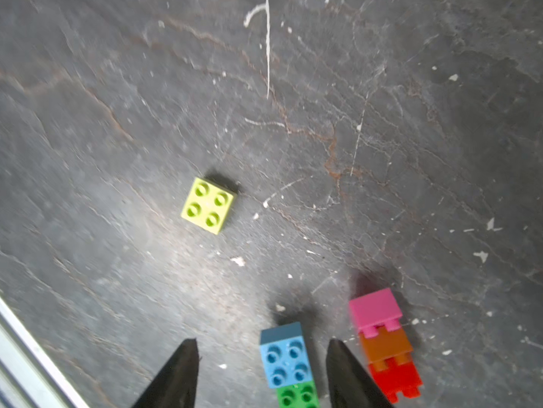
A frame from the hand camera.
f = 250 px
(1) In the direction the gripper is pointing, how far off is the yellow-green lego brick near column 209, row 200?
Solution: 113 mm
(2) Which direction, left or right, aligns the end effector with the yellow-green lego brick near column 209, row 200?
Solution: left
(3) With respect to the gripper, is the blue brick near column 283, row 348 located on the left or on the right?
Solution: right
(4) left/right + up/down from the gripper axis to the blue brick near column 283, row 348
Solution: right 11 mm, then down 78 mm
